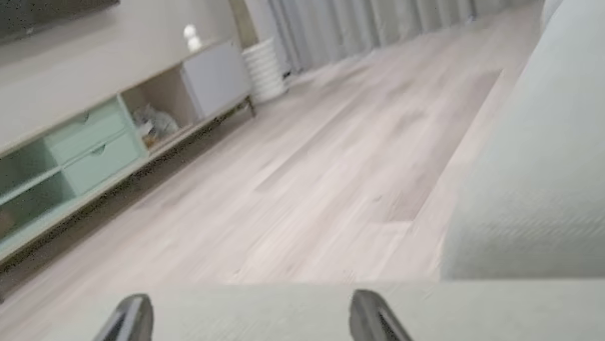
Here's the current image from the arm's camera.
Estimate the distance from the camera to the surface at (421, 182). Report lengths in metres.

Looks like 1.43 meters.

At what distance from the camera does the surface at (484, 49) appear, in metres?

Approximately 2.56 meters.

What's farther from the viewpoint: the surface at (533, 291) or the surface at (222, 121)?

The surface at (222, 121) is the farther one.

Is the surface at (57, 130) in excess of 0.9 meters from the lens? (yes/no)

Yes.

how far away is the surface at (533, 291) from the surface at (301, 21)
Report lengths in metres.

About 3.81 meters, straight-line.

